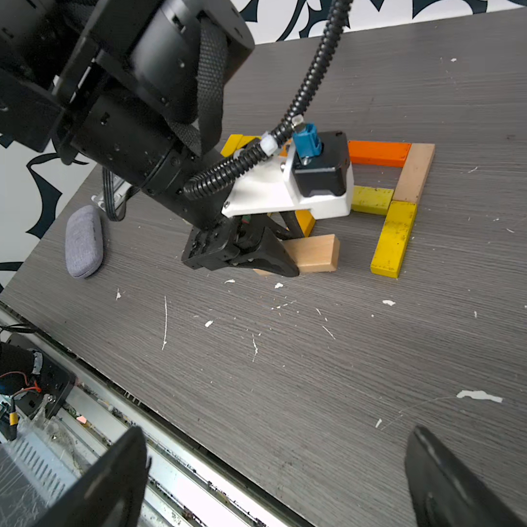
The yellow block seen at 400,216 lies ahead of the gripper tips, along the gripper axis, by 29.6 cm.
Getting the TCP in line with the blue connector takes 1.2 cm right and 6.0 cm up.
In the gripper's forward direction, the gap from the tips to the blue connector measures 13.8 cm.
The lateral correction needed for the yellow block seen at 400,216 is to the right.
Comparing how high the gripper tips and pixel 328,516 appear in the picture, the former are higher.
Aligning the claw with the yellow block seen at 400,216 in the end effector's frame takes 13.3 cm right and 4.2 cm down.
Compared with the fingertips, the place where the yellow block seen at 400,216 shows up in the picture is higher.
